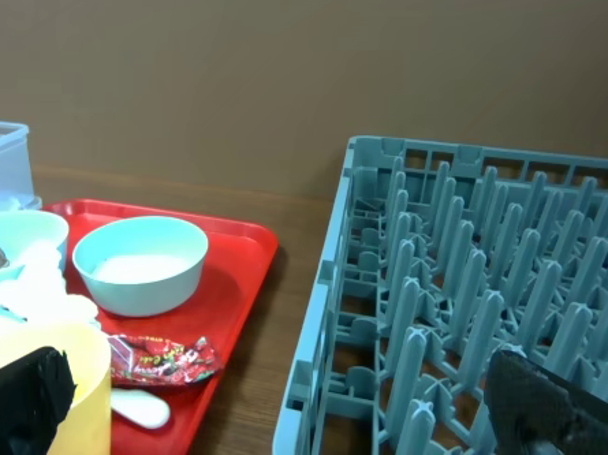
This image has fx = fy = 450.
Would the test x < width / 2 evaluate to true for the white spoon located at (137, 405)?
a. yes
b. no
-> a
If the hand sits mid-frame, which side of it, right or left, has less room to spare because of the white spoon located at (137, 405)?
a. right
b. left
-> b
